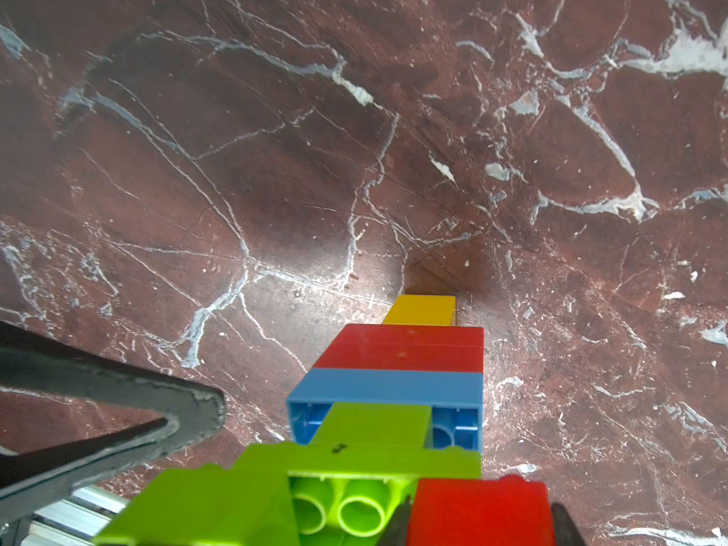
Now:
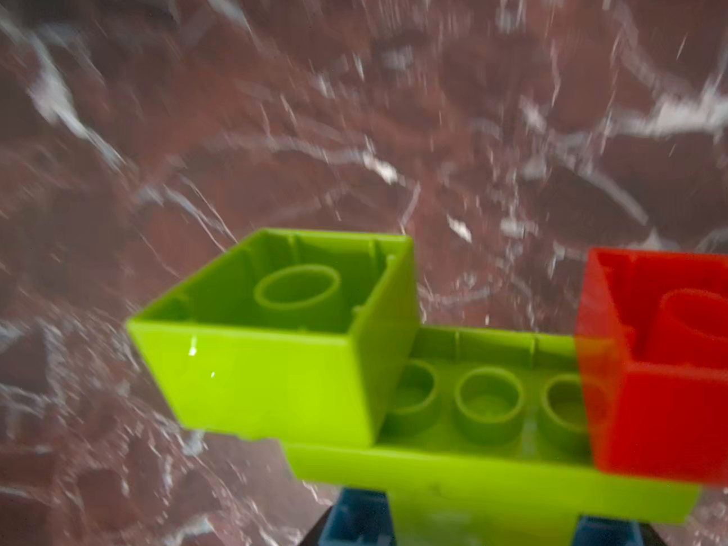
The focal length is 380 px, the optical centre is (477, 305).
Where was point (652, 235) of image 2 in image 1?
[636, 191]
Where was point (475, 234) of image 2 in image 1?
[458, 174]
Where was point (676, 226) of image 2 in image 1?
[662, 181]
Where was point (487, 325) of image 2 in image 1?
[466, 267]
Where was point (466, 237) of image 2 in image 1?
[449, 177]
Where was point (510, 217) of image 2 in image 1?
[496, 158]
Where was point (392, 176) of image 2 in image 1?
[366, 97]
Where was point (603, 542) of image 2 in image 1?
moved
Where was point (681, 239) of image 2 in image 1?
[663, 196]
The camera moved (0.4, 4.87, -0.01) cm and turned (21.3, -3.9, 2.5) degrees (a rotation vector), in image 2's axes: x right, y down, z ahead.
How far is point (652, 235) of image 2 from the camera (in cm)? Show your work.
Match in image 1: (636, 191)
Lens distortion: small, but non-square pixels can throw off triangulation
Estimated depth ~ 19.8 cm
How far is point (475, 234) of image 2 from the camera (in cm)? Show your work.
Match in image 1: (458, 174)
Lens distortion: small, but non-square pixels can throw off triangulation
Estimated depth ~ 20.4 cm
